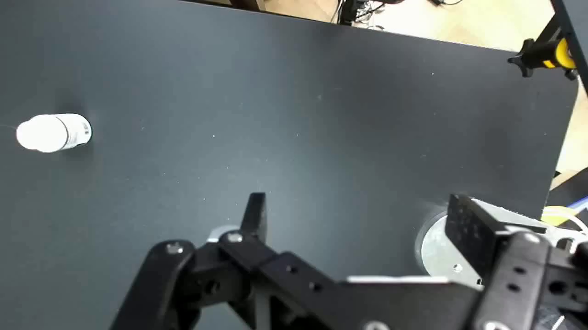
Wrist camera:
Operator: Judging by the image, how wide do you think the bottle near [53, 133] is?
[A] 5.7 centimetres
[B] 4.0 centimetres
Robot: [A]
